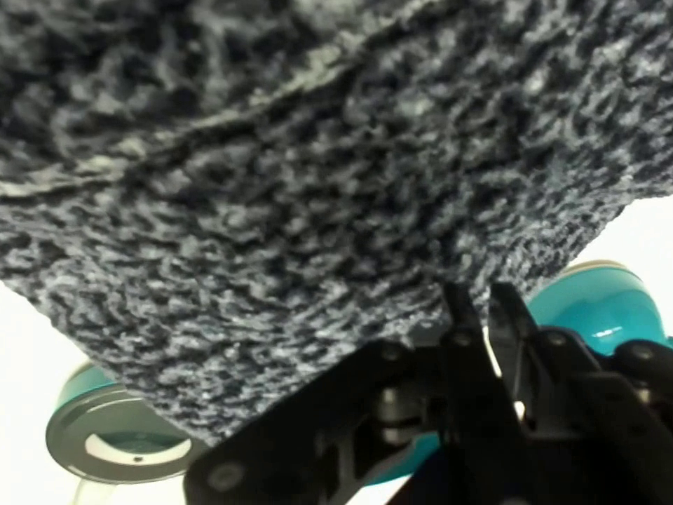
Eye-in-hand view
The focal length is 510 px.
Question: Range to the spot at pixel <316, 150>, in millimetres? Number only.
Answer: 125

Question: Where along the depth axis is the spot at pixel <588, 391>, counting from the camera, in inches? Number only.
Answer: 3.8

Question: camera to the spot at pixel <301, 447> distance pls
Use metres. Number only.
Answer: 0.092

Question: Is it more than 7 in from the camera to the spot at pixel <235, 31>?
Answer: nope

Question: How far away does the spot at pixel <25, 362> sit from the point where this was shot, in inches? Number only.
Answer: 13.6

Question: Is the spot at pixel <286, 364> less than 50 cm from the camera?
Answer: yep

